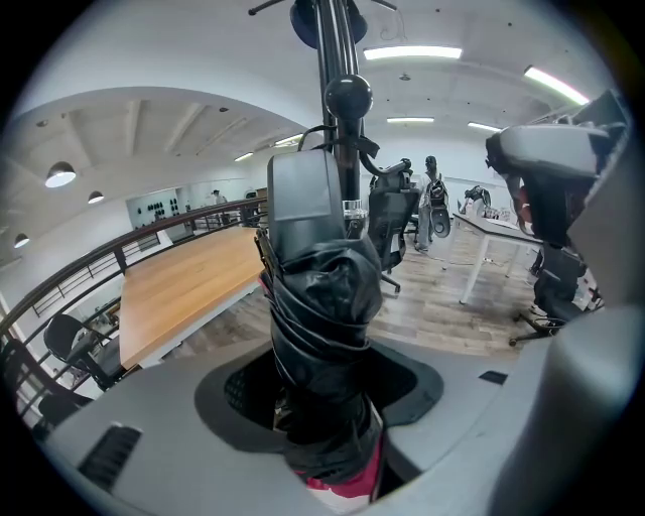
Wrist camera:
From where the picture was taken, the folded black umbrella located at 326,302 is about 63 millimetres away.
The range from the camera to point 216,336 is 1094 millimetres.
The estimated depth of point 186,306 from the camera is 356 millimetres.
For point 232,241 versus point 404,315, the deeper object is point 404,315.
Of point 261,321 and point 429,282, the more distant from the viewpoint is point 429,282.
